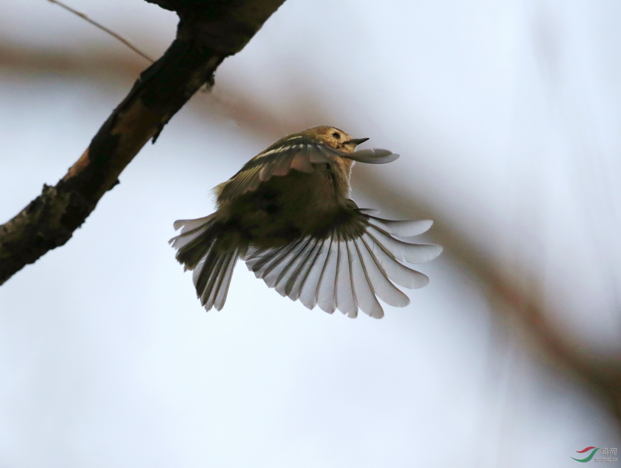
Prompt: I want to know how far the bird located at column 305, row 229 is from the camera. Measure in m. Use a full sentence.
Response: The depth of the bird located at column 305, row 229 is 0.276 meters.

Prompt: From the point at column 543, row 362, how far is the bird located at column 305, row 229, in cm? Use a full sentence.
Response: Between the point at column 543, row 362 and the bird located at column 305, row 229, the distance is 13.9 centimeters.

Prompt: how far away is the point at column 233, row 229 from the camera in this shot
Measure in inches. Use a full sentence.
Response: The estimated depth of the point at column 233, row 229 from the camera is 10.6 inches.

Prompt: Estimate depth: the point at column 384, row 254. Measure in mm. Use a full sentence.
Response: From the viewpoint of this photo, the point at column 384, row 254 is 282 millimeters away.

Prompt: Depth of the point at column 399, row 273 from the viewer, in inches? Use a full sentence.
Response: The depth of the point at column 399, row 273 is 10.8 inches.

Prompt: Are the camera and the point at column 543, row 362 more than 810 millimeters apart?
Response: no

